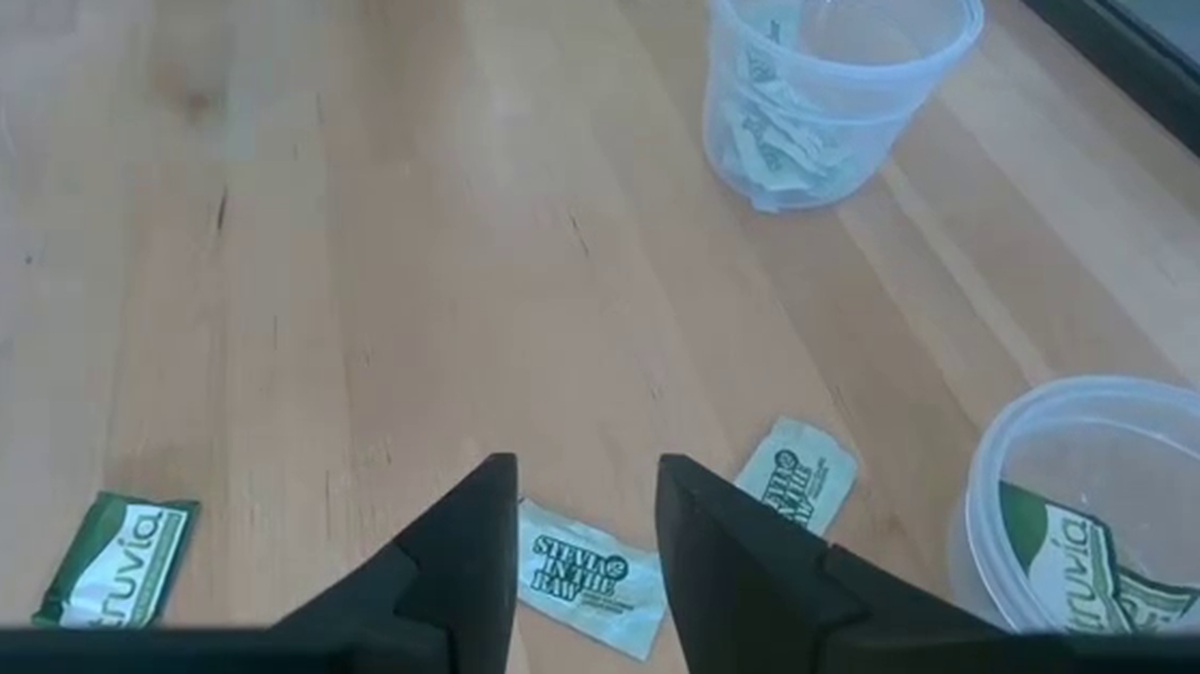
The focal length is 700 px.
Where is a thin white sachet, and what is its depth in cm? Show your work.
Position in the image: (589, 578)
Edges: (565, 624), (604, 533)
Size in the image = sqrt((604 - 565)**2 + (624 - 533)**2) = 99 px
True size ~ 3.3 cm
Depth = focal length * true size / size in the image = 700 * 3.3 / 99 = 23.3 cm
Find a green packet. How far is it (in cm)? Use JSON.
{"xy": [112, 580], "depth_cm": 23.7}
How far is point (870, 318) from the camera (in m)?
0.29
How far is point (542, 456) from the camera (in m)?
0.26
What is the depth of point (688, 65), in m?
0.39
